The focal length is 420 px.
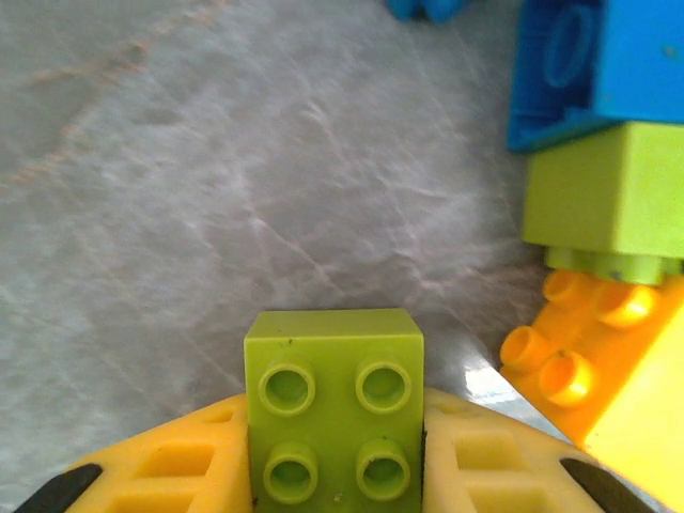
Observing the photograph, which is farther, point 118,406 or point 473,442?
point 118,406

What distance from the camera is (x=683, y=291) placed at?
0.064 m

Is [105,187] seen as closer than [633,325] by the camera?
No

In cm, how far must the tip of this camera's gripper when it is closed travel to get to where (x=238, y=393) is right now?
2.4

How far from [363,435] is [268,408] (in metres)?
0.018

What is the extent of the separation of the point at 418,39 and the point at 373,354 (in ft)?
0.216

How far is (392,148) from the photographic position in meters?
0.090

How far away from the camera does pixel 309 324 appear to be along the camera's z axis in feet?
0.266

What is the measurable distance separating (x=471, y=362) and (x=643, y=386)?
0.035 m

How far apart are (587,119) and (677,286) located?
0.030 metres

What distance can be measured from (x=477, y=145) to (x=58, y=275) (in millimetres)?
96

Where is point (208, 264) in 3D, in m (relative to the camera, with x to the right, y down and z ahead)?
(-0.028, 0.002, 0.092)

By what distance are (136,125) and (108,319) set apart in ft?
0.141

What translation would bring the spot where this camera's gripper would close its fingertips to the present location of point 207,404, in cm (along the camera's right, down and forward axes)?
(-3.0, -0.1, 0.2)

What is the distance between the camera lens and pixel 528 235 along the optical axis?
89 millimetres

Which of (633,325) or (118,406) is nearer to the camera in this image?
(633,325)

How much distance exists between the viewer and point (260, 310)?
93 millimetres

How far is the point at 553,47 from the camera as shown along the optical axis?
7.4cm

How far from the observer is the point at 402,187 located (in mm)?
91

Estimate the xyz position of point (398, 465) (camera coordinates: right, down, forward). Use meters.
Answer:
(0.011, 0.038, 0.076)

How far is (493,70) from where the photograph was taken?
0.292 ft

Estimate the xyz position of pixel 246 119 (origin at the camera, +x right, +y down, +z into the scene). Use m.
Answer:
(-0.019, -0.030, 0.090)

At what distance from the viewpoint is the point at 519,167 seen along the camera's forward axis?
0.298 ft

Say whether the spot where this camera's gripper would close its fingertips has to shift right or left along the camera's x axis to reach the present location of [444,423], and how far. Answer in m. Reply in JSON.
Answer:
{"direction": "right", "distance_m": 0.018}
